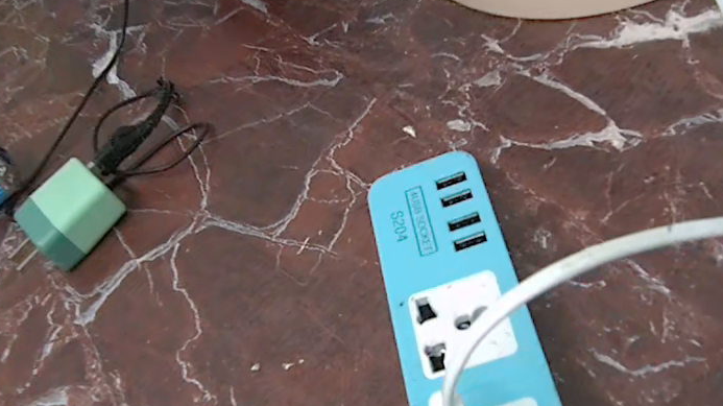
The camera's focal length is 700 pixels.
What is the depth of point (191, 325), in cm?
33.6
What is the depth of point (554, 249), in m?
0.30
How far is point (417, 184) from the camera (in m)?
0.30
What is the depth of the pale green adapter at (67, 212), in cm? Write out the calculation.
Actual size ≈ 4.3 cm
Edges: (41, 186), (97, 243)
Size in the image = sqrt((97 - 41)^2 + (243 - 186)^2) = 80 px
Depth = focal length * actual size / size in the image = 700 * 4.3 / 80 = 37.6 cm
